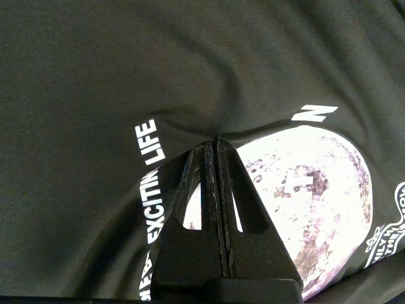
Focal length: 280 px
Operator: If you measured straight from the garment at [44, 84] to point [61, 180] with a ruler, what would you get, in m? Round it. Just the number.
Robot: 0.03
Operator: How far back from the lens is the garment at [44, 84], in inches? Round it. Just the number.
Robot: 3
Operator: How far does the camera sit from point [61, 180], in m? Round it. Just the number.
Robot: 0.09
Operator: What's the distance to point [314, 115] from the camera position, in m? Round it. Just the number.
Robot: 0.14
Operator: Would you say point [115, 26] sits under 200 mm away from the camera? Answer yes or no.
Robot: Yes.
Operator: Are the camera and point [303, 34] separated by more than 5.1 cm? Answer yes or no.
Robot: Yes.
